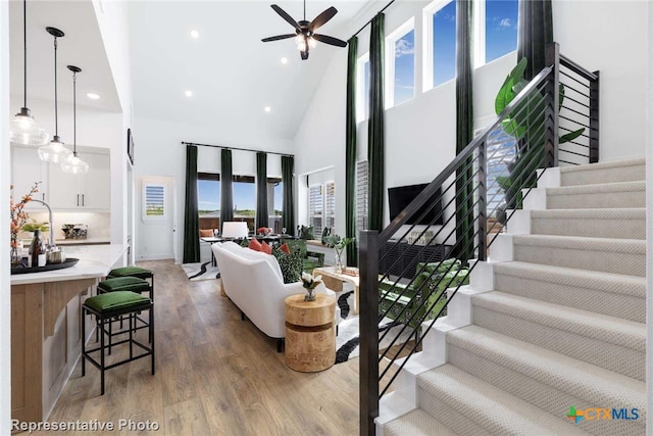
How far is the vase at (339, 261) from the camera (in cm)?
467.4
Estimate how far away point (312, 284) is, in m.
2.760
